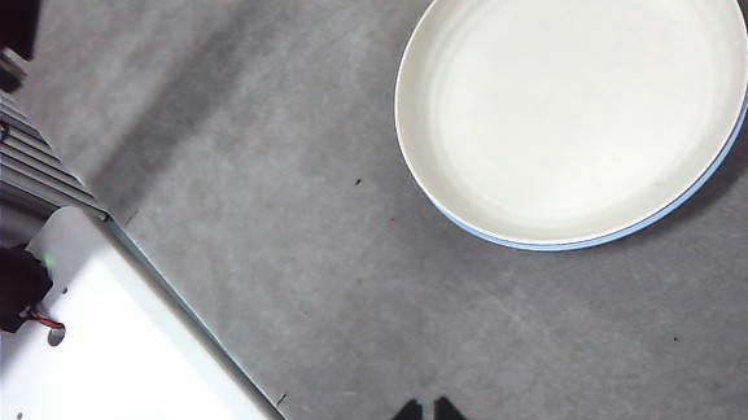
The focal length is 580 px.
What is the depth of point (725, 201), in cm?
31.9
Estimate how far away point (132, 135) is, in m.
0.508
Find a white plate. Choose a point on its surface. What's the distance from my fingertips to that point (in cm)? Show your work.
Where the fingertips would meet: at (429, 418), depth ≈ 12.3 cm
White plate: at (572, 101), depth ≈ 36.2 cm
Ahead = object depth - fingertip depth = 36.2 - 12.3 = 23.9 cm
Right of the fingertips ≈ 9.0 cm
Down from the fingertips ≈ -13.9 cm
Total distance = sqrt(ahead^2 + right^2 + down^2) = sqrt(23.9^2 + 9.0^2 + (-13.9)^2) = 29.1 cm
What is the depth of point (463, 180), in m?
0.368
